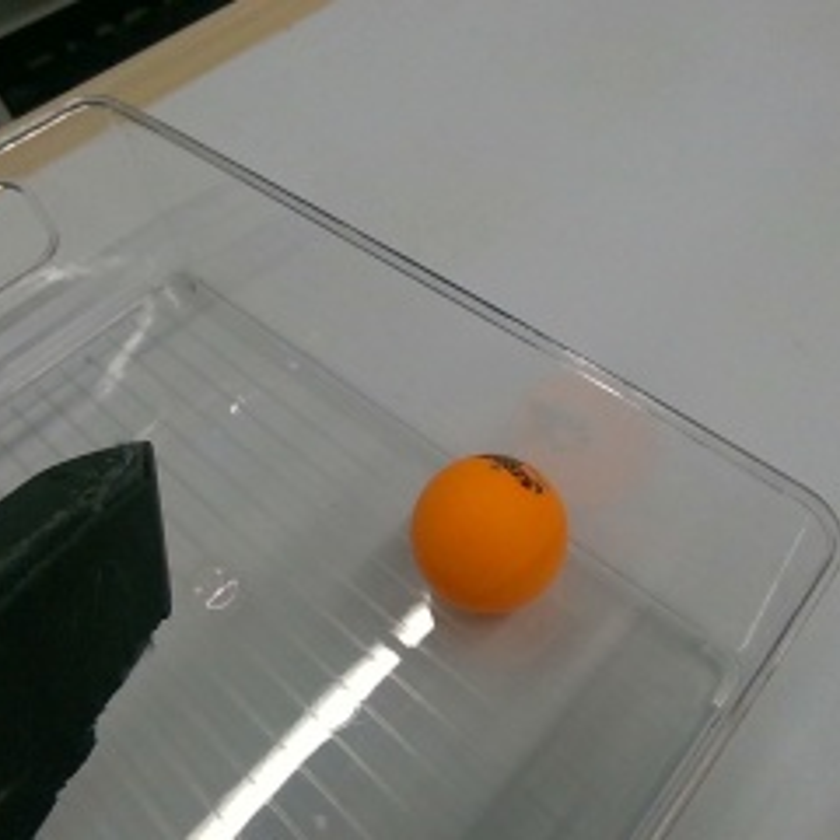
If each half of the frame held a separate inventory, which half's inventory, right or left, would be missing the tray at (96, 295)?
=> Right
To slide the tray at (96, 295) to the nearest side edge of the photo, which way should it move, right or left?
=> Left
